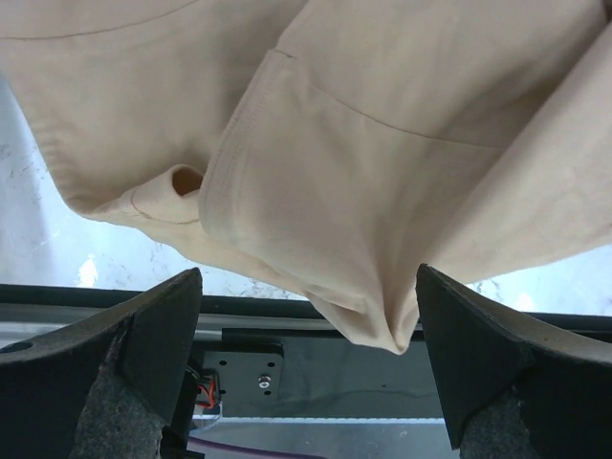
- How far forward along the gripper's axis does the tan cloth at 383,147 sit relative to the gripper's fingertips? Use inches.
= 3.3
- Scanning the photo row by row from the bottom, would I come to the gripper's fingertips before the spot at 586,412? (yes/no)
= No
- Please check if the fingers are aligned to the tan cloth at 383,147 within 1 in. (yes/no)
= No
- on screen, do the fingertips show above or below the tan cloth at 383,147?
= Below
